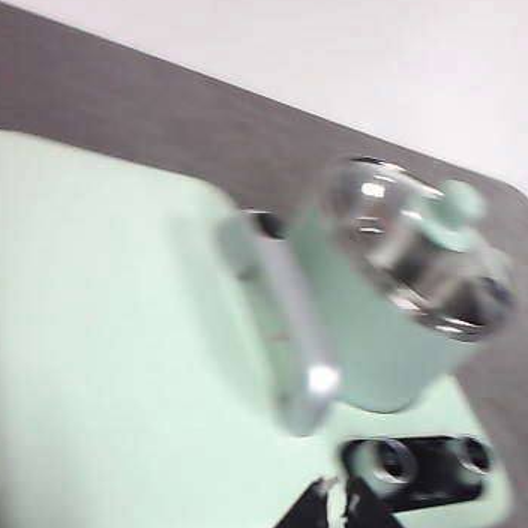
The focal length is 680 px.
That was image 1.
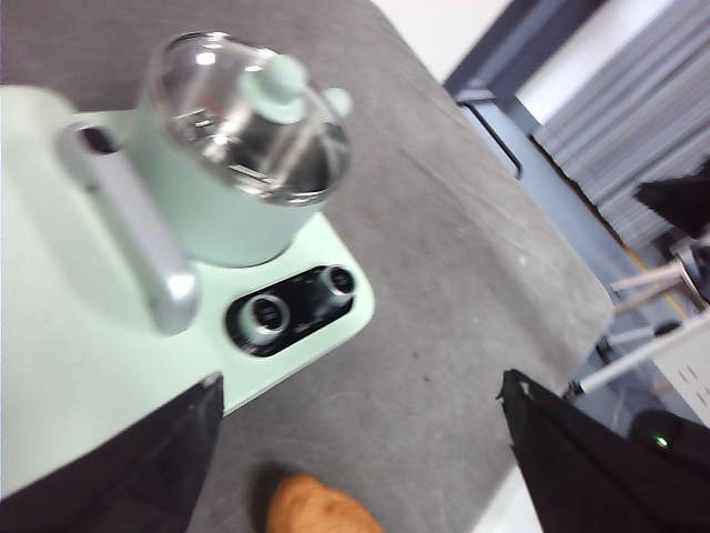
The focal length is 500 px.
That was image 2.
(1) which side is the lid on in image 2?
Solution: left
